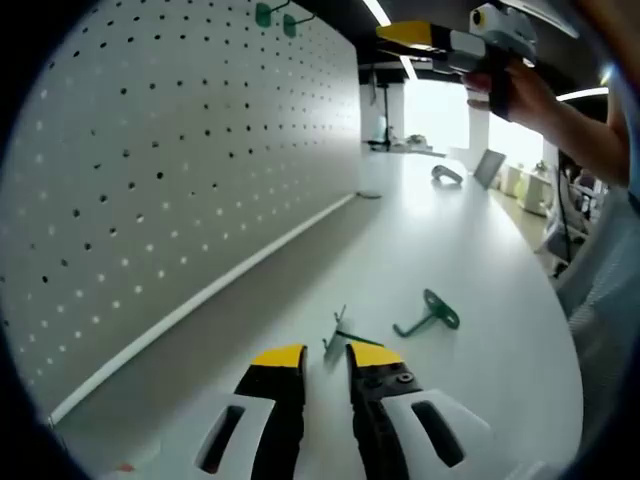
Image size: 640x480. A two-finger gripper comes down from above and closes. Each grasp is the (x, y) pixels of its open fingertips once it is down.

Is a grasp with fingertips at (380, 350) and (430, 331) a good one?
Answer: No

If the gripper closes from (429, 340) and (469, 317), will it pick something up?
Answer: Yes

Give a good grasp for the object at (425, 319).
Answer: [[407, 312], [464, 317]]

